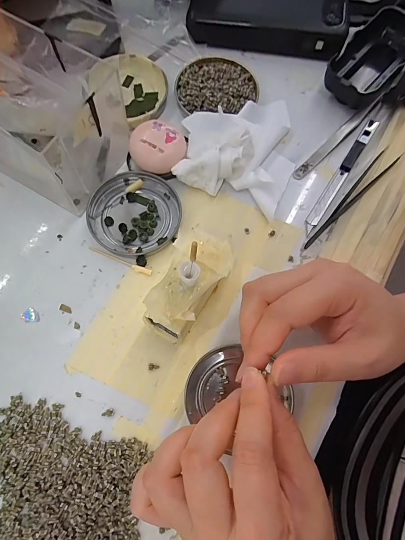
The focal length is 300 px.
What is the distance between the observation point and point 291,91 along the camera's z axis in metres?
0.347

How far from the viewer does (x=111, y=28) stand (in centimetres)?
36.0

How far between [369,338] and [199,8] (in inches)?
13.96

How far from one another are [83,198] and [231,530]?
27.3cm

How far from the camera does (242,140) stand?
0.286 metres

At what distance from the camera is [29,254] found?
25.9 centimetres

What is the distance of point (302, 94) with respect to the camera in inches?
13.65

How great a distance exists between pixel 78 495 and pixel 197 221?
23.6 centimetres

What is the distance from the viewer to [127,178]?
290mm

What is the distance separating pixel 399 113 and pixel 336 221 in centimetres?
13.0

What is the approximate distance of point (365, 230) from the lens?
0.278m

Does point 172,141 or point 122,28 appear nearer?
point 172,141

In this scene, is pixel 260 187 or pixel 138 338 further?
pixel 260 187

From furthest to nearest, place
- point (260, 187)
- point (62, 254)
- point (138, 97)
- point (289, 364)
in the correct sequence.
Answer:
point (138, 97) → point (260, 187) → point (62, 254) → point (289, 364)

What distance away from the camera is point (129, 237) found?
10.49 inches

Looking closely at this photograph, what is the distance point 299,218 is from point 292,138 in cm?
8.5

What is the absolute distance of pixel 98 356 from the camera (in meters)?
0.224

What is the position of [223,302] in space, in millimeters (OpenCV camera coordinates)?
(17, 32, 246)

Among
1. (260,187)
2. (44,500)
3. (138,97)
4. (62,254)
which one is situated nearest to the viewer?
(44,500)

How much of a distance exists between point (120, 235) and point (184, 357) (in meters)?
0.120

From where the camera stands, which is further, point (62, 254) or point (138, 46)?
point (138, 46)

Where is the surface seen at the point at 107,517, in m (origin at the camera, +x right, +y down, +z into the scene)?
(-0.066, 0.171, 0.169)

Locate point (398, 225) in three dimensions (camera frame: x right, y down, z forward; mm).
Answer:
(175, -33, 285)
